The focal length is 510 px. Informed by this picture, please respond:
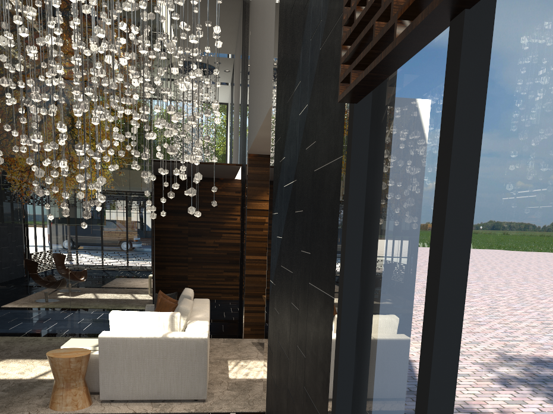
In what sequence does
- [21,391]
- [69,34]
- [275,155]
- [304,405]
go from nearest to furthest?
[304,405]
[275,155]
[21,391]
[69,34]

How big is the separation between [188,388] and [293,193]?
2.54m

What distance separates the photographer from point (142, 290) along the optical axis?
895 centimetres

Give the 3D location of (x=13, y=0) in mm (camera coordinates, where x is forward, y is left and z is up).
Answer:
(8016, 3678, 2817)

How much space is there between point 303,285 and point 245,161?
18.5 feet

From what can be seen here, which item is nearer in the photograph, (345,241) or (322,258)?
(345,241)

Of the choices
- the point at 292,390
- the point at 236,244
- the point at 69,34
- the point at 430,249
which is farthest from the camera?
the point at 236,244

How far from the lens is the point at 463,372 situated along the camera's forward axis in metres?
0.95

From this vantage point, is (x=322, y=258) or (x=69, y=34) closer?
(x=322, y=258)

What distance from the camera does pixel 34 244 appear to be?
8.77 meters

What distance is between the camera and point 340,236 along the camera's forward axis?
2.02 metres

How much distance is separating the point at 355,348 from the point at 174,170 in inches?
84.4

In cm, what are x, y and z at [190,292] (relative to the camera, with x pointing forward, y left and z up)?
(686, 116, -114)

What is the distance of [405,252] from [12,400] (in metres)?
4.75

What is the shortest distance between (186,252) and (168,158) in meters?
3.42

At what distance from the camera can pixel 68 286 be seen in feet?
28.9

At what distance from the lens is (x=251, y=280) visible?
7.83m

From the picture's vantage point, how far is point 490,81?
0.99 meters

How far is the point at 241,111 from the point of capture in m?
9.28

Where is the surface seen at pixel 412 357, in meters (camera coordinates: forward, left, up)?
(1.20, -0.33, -0.36)

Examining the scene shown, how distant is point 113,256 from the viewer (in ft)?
29.3

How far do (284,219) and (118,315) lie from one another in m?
2.31

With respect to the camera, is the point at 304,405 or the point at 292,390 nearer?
the point at 304,405
